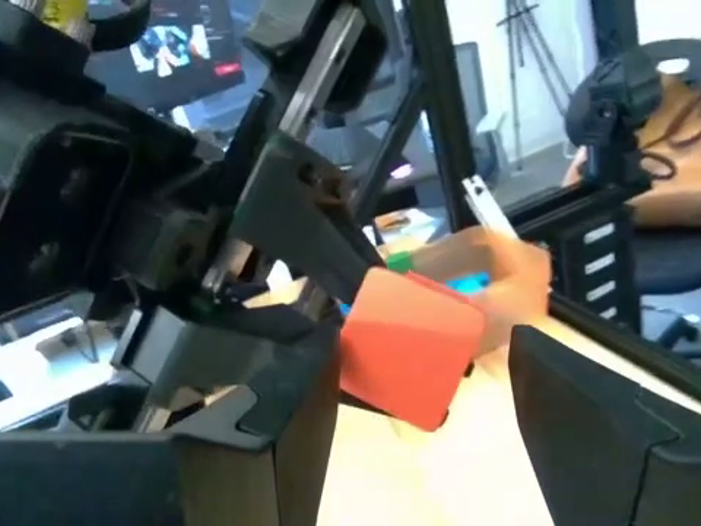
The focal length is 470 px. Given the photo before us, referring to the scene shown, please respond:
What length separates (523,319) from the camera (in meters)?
0.424

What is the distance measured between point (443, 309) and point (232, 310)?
74 millimetres

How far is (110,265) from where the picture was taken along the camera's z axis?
129 mm

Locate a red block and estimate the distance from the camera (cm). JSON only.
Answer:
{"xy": [406, 347], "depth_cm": 10.7}

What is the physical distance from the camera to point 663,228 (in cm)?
95.2

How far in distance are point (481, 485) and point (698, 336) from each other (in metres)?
1.421

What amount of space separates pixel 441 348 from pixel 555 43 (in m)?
3.508

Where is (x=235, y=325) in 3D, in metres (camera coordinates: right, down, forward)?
(-0.033, 0.018, 0.138)

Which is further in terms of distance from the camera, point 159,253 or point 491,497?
point 491,497

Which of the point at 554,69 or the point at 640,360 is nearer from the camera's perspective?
the point at 640,360

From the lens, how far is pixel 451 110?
19.48 inches

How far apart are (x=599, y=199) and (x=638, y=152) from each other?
0.080 meters

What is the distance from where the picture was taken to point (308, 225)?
0.419 ft

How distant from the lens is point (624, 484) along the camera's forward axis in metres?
0.061

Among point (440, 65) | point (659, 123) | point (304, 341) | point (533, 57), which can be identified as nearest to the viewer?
point (304, 341)

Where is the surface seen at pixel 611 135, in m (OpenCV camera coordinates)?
(0.334, -0.164, 0.592)

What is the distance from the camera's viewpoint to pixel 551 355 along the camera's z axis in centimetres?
8.5

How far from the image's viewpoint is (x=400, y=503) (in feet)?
1.021
